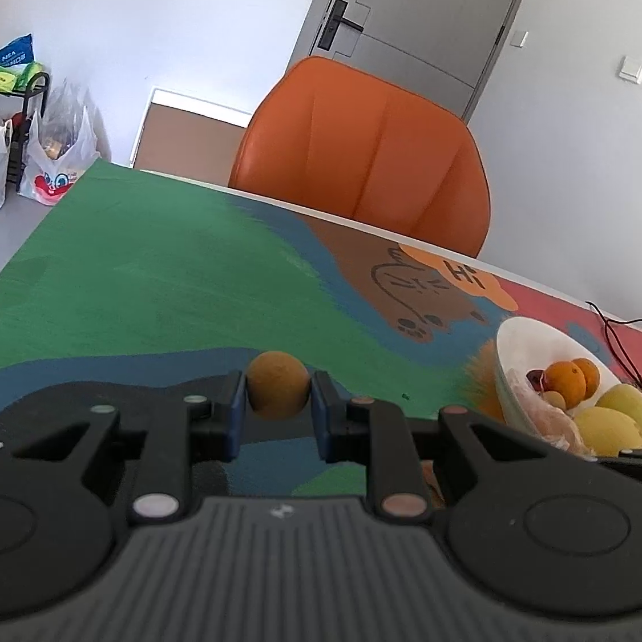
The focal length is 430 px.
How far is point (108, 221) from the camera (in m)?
0.312
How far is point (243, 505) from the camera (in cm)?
5.8
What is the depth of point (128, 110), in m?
1.648
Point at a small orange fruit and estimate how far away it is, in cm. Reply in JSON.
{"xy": [563, 378], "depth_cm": 28.3}
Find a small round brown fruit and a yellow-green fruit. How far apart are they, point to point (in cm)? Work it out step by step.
Small round brown fruit: at (278, 378), depth: about 13.5 cm
Yellow-green fruit: at (607, 432), depth: about 20.1 cm
Gap in the image plane: about 22.3 cm
Depth gap = 20.1 - 13.5 = 6.6 cm
Total distance = sqrt(gap in the image plane^2 + depth gap^2) = sqrt(22.3^2 + 6.6^2) = 23.3 cm
